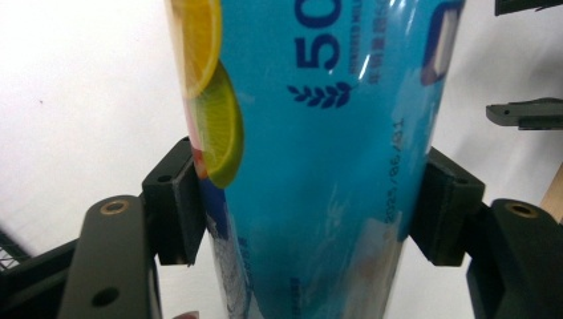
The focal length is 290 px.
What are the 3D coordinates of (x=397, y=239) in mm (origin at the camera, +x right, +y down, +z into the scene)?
(31, 21, 76)

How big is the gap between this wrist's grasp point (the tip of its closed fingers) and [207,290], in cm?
14.5

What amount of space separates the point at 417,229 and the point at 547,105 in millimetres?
153

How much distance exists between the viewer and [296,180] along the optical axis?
0.059 metres

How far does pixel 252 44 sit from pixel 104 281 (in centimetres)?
4.9

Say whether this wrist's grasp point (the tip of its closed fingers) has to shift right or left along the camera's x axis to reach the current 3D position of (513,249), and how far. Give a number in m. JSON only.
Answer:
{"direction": "right", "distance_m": 0.036}

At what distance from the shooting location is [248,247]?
6.9cm

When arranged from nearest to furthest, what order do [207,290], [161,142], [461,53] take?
[207,290]
[161,142]
[461,53]

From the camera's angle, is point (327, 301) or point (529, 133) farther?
point (529, 133)

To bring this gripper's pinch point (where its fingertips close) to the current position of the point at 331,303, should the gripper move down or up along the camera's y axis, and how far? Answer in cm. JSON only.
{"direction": "down", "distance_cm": 3.5}

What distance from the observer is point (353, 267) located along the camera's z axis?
0.071 m

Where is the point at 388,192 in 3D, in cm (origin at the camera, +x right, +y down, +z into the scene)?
(2.4, 0.7, 6.4)

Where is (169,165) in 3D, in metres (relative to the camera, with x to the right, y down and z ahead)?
(-0.032, 0.002, 0.083)

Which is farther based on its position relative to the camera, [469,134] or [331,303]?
[469,134]

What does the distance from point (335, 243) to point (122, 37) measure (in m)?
0.266

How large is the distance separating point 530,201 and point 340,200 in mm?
250

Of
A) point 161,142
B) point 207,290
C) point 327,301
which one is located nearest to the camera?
point 327,301

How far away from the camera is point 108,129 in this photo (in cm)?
22.9

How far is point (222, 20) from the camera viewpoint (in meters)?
0.049

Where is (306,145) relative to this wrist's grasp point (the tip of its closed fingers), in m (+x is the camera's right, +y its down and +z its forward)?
(-0.005, -0.005, -0.056)

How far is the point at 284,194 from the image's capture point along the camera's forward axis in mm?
60

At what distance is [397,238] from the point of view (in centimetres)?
7.6

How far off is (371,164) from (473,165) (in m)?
0.219

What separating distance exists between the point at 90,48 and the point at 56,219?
0.144 metres

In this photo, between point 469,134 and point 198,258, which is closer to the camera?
point 198,258

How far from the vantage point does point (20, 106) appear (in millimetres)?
231

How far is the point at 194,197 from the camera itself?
3.31 inches
